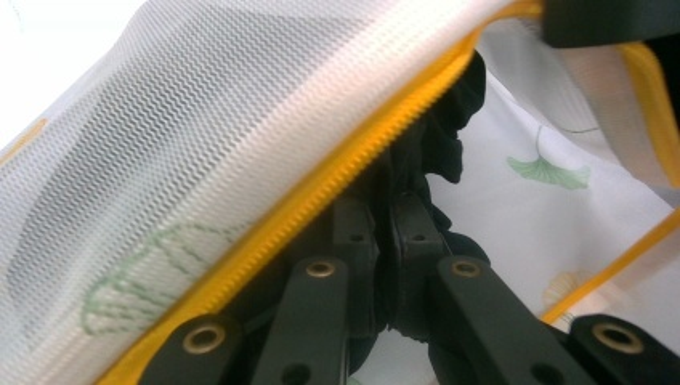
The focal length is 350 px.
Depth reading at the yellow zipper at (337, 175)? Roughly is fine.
3 in
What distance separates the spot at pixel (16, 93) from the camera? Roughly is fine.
6 in
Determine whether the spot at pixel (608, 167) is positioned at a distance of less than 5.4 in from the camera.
no
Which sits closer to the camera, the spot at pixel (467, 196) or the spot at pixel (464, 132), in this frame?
the spot at pixel (467, 196)
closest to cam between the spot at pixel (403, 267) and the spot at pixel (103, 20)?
the spot at pixel (403, 267)
